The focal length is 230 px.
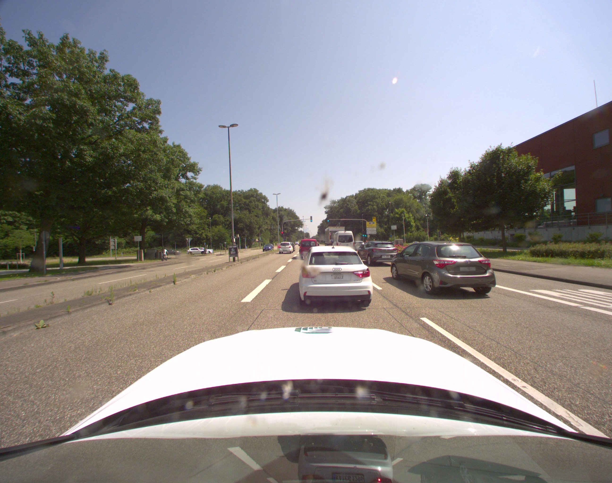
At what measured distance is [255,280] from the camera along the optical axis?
9148 mm

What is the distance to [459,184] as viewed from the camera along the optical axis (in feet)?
74.1

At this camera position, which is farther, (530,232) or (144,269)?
(530,232)

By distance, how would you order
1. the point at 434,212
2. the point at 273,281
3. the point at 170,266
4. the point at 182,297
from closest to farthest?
the point at 182,297 → the point at 273,281 → the point at 170,266 → the point at 434,212

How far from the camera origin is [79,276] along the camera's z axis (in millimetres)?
14308

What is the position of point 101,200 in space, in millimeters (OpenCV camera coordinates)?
(-16106, -3056, 17700)

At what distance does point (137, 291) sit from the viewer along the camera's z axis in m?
6.73

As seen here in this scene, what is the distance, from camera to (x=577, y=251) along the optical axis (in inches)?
469

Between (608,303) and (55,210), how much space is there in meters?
26.2

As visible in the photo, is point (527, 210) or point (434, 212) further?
point (434, 212)

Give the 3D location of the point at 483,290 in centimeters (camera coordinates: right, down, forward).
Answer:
(482, 137, 637)

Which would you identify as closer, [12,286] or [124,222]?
[12,286]

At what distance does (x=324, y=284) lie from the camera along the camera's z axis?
16.2 ft

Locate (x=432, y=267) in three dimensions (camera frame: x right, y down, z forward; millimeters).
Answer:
(3316, 732, 6202)

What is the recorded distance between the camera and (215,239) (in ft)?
241

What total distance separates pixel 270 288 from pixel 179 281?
386 cm

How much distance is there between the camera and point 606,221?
19.9 m

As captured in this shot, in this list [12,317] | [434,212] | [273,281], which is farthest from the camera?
[434,212]

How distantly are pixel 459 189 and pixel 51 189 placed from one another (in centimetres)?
3252

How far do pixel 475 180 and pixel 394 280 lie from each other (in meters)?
13.5

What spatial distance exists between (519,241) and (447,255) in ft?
82.8

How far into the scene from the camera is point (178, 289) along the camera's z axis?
24.7 feet

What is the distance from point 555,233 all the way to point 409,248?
24.9 metres
